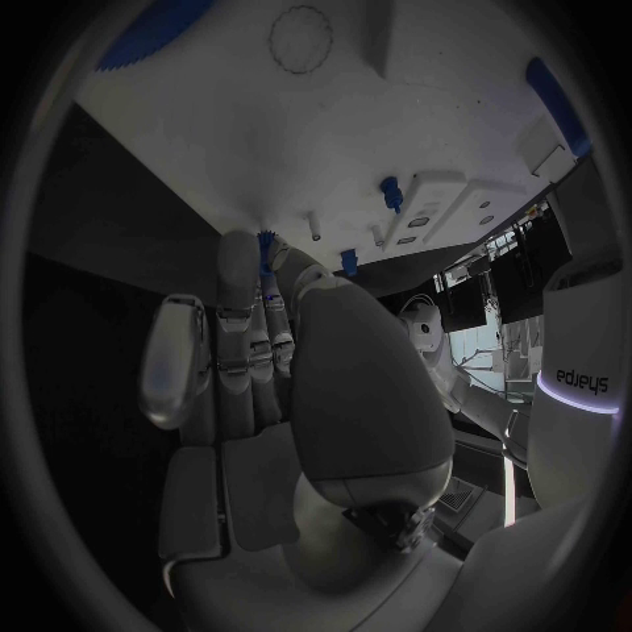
Question: Out of the point at column 232, row 158 and the point at column 157, row 277, which one is the farther away? Use a full sentence.
Answer: Between the point at column 232, row 158 and the point at column 157, row 277, the one lying at greater depth is the point at column 157, row 277.

Question: Out of the point at column 383, row 154 and the point at column 462, row 286, which one is the farther away? Use a full sentence.
Answer: Between the point at column 383, row 154 and the point at column 462, row 286, the one lying at greater depth is the point at column 462, row 286.

Question: Out of the point at column 352, row 211 and the point at column 188, row 178, which one is the farther away? Use a full sentence.
Answer: Between the point at column 352, row 211 and the point at column 188, row 178, the one lying at greater depth is the point at column 352, row 211.

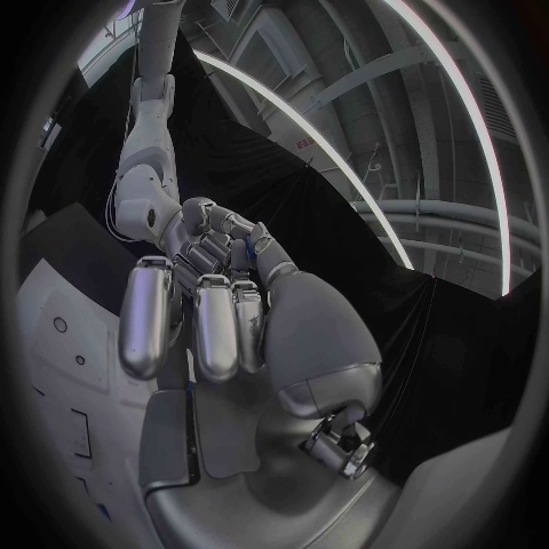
Question: Out of the point at column 335, row 197 and the point at column 220, row 153, which one is the farther away? Use a full sentence.
Answer: Between the point at column 335, row 197 and the point at column 220, row 153, the one lying at greater depth is the point at column 335, row 197.

Question: Out of the point at column 371, row 245 and the point at column 399, row 350, which one is the farther away? Use a full sentence.
Answer: Between the point at column 371, row 245 and the point at column 399, row 350, the one lying at greater depth is the point at column 371, row 245.

